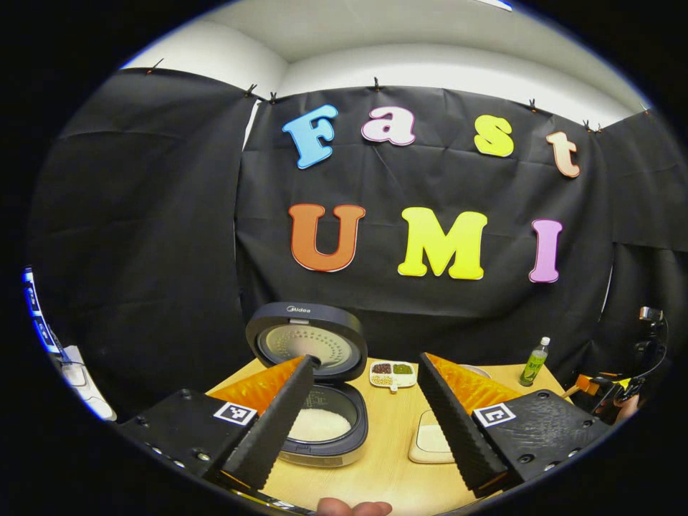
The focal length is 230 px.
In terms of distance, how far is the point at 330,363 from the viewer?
0.400 meters

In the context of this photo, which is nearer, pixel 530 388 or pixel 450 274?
pixel 530 388

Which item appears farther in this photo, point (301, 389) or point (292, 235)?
point (292, 235)

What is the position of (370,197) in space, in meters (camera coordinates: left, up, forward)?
(-0.099, 0.264, 0.846)

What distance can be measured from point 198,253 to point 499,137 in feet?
4.377

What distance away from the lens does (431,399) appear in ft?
0.333

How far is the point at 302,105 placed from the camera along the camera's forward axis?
2.861 ft

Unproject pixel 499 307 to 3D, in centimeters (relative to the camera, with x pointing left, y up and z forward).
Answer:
(-59.0, -21.6, 71.3)

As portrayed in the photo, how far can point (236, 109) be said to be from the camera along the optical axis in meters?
0.795

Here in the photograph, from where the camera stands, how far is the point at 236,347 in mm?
962

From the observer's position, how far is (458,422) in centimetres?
6.1

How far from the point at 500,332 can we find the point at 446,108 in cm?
108.4

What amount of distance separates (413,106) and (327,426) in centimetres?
123.0

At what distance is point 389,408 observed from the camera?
1.525 feet

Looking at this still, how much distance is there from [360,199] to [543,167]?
0.797m

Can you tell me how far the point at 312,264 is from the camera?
930mm

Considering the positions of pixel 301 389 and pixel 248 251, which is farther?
pixel 248 251
